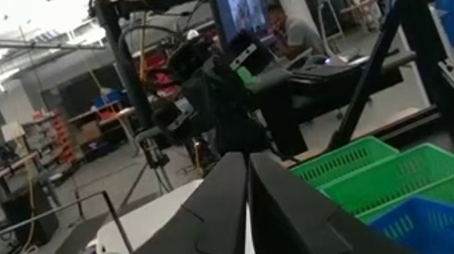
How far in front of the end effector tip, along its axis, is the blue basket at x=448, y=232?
Roughly 19.6 cm ahead of the tips.
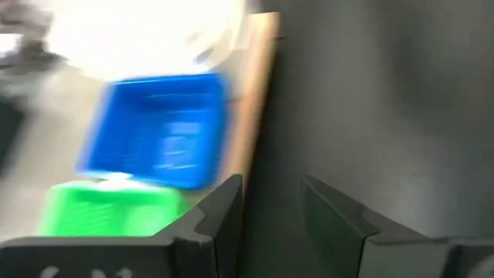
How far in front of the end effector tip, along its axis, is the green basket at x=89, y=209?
Roughly 14.5 cm ahead of the tips.
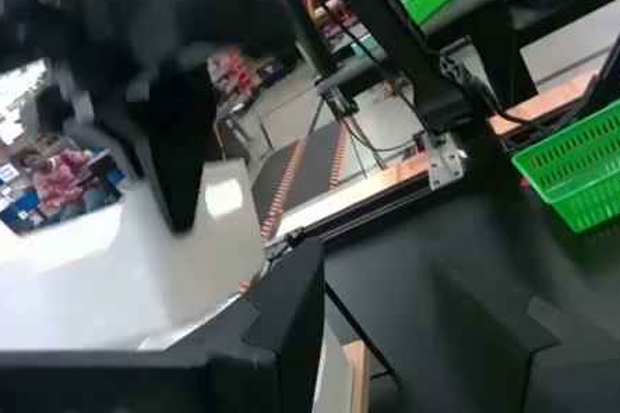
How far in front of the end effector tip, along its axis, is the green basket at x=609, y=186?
Roughly 29.4 cm ahead of the tips.
